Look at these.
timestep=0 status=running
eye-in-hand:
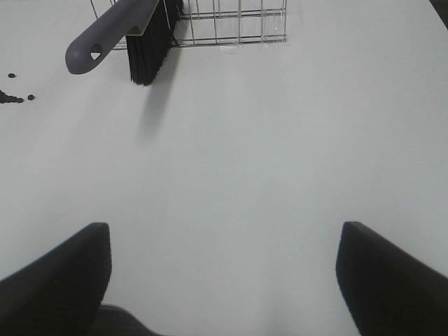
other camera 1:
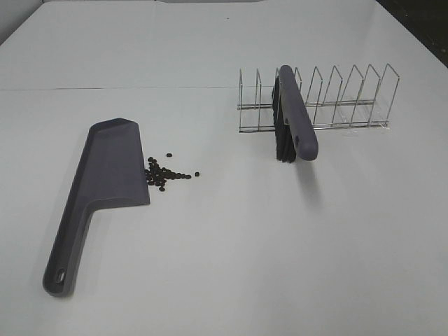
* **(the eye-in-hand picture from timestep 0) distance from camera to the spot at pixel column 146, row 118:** 0.478 m
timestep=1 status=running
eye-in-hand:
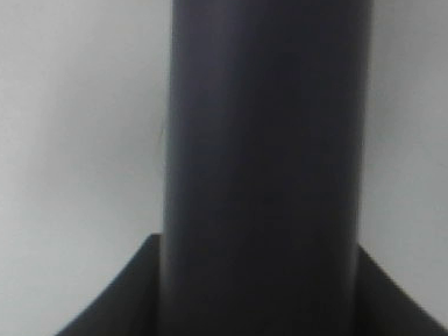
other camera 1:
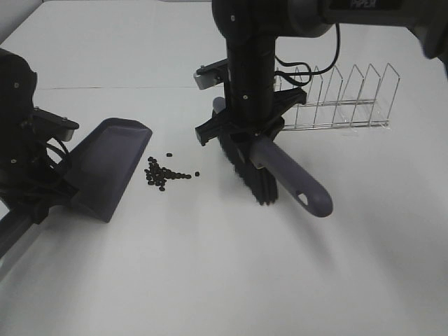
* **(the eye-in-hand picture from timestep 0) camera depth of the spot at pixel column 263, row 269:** 0.341 m
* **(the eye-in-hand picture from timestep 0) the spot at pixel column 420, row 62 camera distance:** 0.510 m
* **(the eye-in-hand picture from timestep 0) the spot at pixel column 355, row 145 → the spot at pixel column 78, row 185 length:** 0.335 m
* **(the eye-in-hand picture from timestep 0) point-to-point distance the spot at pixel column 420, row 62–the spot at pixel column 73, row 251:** 0.551 m
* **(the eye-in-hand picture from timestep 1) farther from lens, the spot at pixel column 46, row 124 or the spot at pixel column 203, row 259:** the spot at pixel column 46, row 124
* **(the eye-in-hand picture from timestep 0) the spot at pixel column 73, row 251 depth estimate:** 0.094 m
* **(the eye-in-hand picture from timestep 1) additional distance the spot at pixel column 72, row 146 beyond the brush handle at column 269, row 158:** 0.099 m
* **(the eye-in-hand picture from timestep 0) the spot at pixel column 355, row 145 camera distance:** 0.426 m
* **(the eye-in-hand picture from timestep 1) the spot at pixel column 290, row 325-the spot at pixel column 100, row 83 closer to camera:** the spot at pixel column 290, row 325
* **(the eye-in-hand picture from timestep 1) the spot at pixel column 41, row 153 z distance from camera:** 0.178 m
